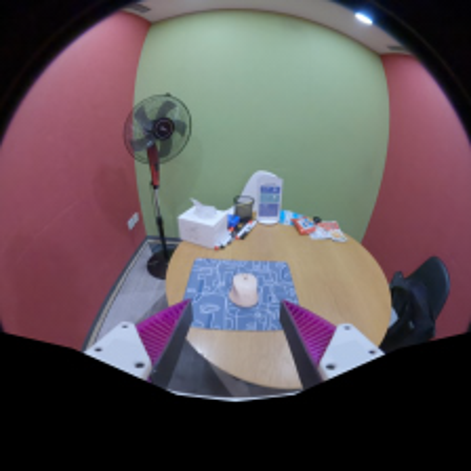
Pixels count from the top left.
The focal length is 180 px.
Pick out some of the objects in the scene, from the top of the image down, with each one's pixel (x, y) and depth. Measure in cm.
black standing fan: [158, 127], 82.3 cm
black mesh pen holder: [242, 207], 76.3 cm
red snack packet: [305, 226], 75.7 cm
white tissue box: [196, 230], 62.0 cm
blue patterned placemat: [209, 280], 50.5 cm

